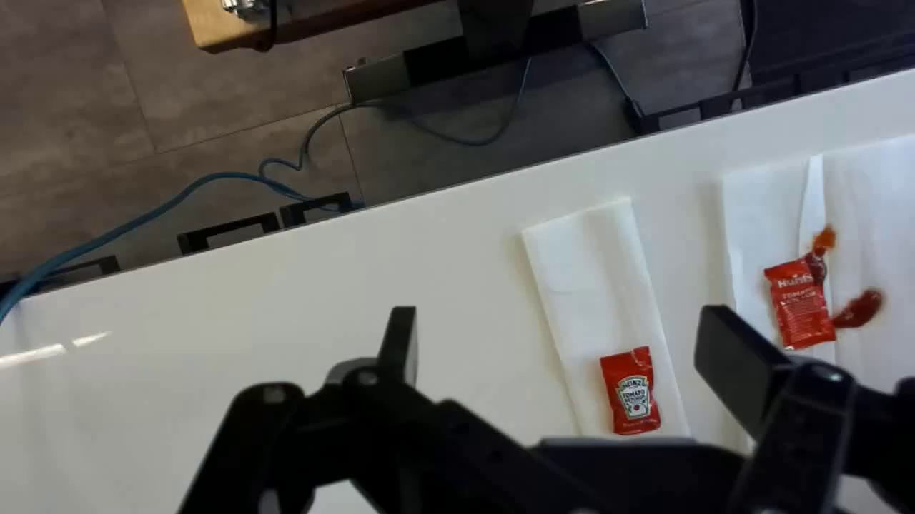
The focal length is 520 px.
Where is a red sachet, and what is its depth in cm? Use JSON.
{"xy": [627, 372], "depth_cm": 40.4}
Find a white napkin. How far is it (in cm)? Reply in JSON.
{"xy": [586, 255], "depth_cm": 39.2}
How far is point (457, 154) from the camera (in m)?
1.160
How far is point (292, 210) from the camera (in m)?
1.171
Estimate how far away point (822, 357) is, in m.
0.395
